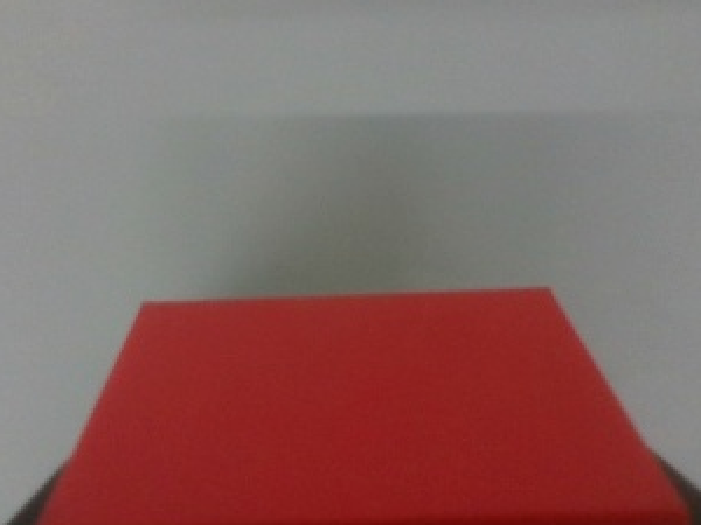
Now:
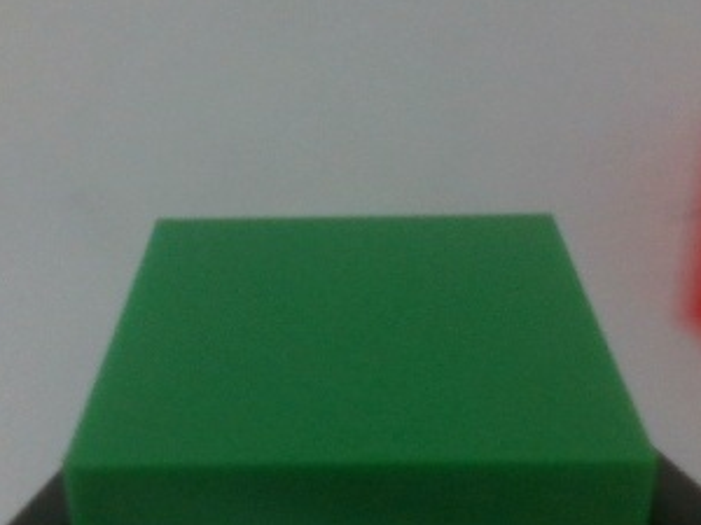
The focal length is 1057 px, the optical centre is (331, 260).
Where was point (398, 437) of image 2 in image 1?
moved
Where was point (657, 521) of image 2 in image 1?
on the gripper
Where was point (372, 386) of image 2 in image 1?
moved
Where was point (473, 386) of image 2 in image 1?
moved
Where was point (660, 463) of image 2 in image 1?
on the gripper
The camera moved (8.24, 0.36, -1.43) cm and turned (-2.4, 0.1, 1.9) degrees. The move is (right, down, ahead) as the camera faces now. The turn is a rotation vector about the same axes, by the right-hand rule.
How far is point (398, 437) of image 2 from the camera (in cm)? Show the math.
In image 1: it moved, so can't triangulate
Depth by eye ≈ 10.4 cm
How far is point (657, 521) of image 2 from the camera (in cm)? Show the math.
In image 1: it moves with the camera, so can't triangulate
Depth by eye ≈ 9.6 cm
